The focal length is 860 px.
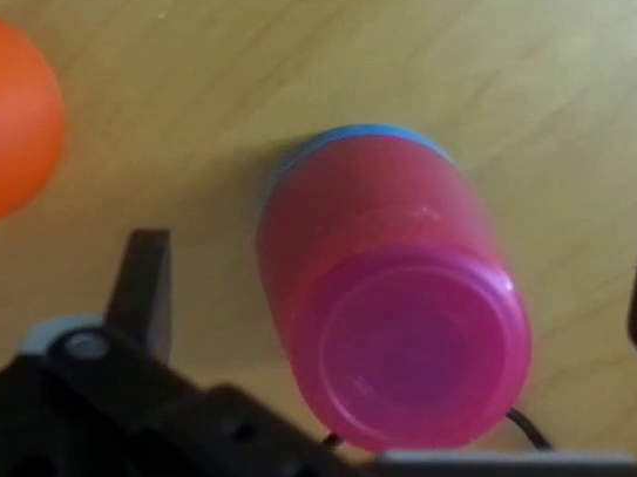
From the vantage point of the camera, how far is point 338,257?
0.205m

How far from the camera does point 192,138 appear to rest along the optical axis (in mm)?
292

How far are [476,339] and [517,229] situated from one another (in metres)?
0.112

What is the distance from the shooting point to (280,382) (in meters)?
0.320

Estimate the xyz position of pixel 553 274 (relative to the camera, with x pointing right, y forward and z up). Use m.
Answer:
(0.082, 0.313, -0.012)

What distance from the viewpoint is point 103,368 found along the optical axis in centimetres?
10.9

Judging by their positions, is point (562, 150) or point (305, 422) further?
point (305, 422)

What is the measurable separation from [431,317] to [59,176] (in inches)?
6.01

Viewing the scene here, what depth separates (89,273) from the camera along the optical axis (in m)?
0.304

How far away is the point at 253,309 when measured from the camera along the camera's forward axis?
0.311 meters

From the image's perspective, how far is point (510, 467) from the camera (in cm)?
9.9

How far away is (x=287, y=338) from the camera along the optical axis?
0.213 metres

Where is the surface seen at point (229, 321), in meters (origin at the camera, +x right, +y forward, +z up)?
(-0.033, 0.312, -0.030)

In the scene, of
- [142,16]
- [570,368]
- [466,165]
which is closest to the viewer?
[142,16]

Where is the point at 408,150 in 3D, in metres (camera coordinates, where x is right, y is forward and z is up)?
(0.027, 0.265, 0.027)

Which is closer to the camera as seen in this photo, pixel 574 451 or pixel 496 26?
pixel 496 26

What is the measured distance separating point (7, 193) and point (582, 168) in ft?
0.625

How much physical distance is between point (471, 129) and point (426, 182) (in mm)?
66

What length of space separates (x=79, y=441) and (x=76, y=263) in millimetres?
198

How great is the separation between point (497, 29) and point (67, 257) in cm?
16.8

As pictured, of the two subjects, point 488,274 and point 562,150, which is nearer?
point 488,274

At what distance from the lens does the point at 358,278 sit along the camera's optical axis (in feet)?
0.657

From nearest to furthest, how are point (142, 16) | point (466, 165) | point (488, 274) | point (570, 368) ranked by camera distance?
1. point (488, 274)
2. point (142, 16)
3. point (466, 165)
4. point (570, 368)
